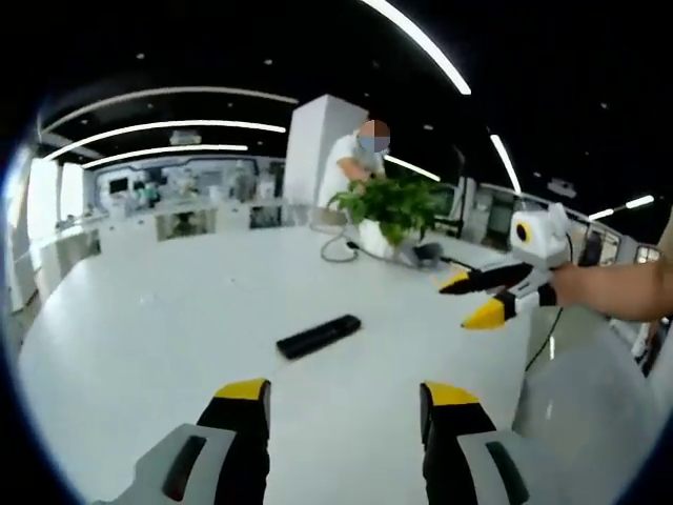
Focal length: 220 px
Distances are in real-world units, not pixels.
The spot at (525, 190) lies at a distance from the spot at (181, 316) of about 4.623 meters.
Ranking the spot at (181, 316) and the spot at (319, 430) by depth, the farther comes out as the spot at (181, 316).
Relative to the camera, the spot at (217, 378) sits at a depth of 0.229 meters.
The image puts the spot at (266, 258) at a depth of 0.675 meters.
Depth comparison of the spot at (392, 449) and the spot at (491, 184): the farther is the spot at (491, 184).
The camera sees the spot at (525, 190) at a depth of 2.902 meters.
Going straight from the spot at (491, 184) to the spot at (266, 258) covers 4.131 meters.
